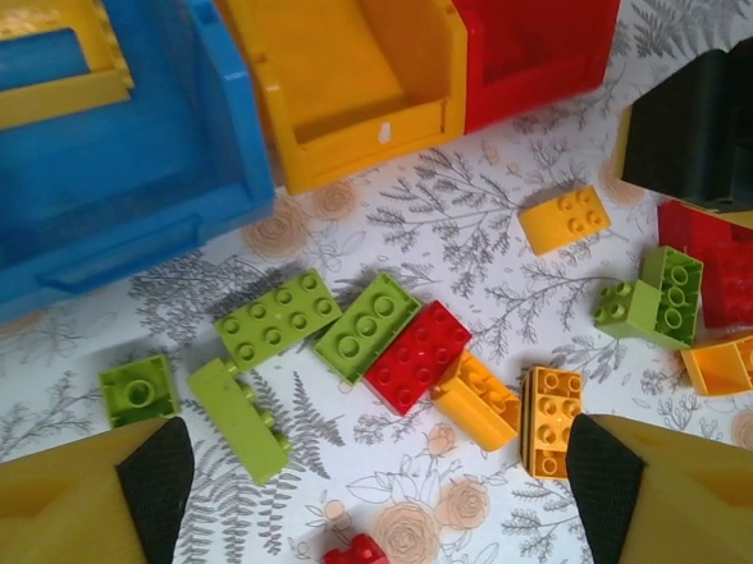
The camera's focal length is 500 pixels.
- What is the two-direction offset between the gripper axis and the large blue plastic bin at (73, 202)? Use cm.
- Left by 17 cm and down by 2 cm
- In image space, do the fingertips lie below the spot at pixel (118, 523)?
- No
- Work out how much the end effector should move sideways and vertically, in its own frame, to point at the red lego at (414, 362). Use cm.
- Right by 2 cm and down by 11 cm
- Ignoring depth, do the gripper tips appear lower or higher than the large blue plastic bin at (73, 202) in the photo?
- Lower
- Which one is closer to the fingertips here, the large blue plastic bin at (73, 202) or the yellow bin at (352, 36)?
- The large blue plastic bin
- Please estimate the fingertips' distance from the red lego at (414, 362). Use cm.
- Around 19 cm
